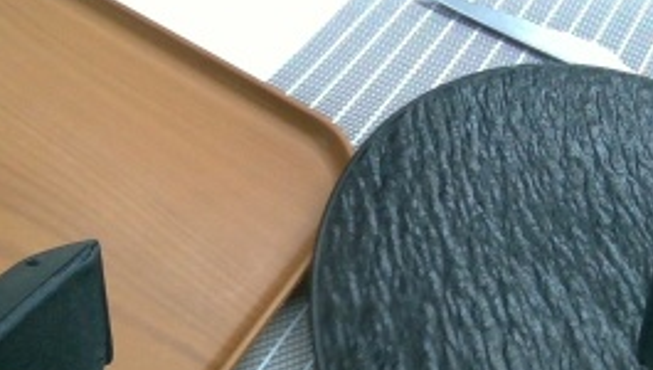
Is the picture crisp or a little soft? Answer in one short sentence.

The picture is a little soft, with fine detail somewhat blurred.

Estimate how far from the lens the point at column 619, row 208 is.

It's 8.1 in away.

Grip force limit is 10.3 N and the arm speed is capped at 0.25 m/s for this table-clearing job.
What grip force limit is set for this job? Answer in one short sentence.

The grip force limit is 10.3 N.

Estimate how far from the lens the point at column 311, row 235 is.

Its depth is about 8.0 in.

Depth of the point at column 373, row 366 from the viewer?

That's 6.4 in.

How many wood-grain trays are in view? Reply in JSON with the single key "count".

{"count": 1}

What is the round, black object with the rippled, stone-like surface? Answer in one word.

Plate

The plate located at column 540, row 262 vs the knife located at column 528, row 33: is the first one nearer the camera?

Yes.

